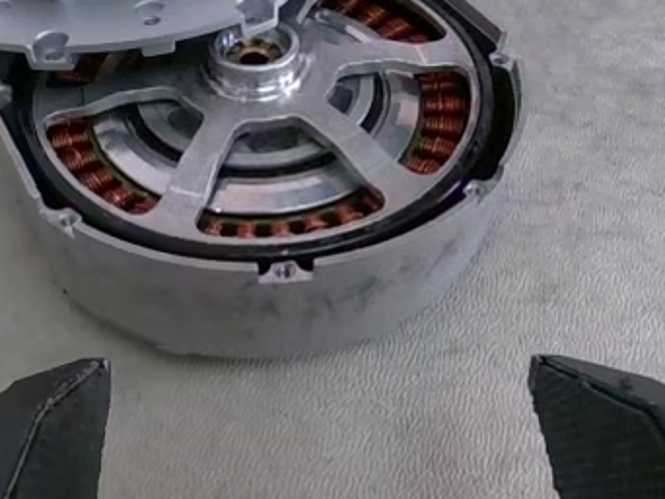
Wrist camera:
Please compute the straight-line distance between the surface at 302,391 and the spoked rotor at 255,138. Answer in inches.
1.7
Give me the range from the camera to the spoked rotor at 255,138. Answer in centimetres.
13.0
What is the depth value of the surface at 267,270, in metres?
0.109
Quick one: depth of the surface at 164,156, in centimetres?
12.7
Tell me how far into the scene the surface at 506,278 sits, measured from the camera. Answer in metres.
0.140
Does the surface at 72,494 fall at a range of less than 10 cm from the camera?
yes
